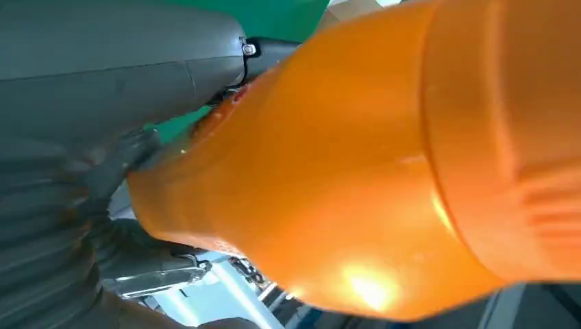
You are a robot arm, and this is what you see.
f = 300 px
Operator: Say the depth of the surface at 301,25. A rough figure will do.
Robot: ~26 in
